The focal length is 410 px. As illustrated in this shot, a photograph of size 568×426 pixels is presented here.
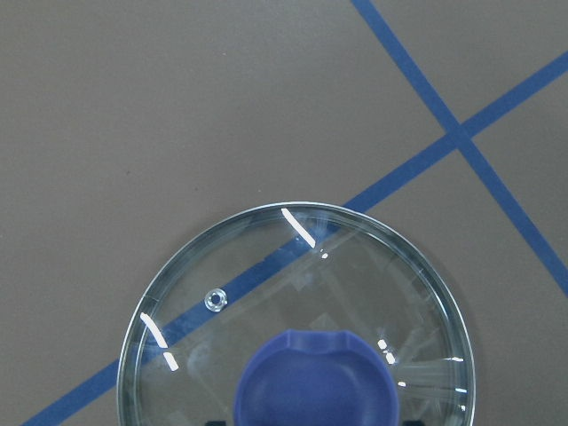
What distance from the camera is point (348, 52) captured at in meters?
0.239

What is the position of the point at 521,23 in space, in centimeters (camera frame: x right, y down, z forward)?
(14.6, -11.8, 25.2)

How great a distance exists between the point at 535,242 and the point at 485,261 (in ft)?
0.108

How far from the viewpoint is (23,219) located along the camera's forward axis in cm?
21.0

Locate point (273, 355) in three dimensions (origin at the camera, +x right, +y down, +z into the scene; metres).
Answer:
(-0.004, 0.060, 0.175)

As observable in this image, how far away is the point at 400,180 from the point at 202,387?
5.98 inches

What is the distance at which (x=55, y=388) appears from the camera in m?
0.200

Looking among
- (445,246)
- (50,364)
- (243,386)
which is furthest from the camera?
(445,246)

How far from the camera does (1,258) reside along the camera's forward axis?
0.206 meters

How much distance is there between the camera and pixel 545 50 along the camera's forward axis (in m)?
0.251

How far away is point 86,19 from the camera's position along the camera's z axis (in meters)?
0.228

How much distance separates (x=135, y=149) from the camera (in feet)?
0.722

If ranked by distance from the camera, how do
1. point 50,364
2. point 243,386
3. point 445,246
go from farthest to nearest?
point 445,246, point 50,364, point 243,386

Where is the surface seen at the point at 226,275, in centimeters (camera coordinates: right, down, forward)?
(-3.0, 3.2, 21.5)

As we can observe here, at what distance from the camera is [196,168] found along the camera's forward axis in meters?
0.222

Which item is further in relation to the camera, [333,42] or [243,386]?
[333,42]

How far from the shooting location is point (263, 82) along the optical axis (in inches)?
9.13

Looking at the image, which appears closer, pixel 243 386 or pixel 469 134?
pixel 243 386

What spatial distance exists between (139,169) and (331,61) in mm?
123

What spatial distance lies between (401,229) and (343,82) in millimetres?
90

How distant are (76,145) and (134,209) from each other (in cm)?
4.6

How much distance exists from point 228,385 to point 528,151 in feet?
0.700
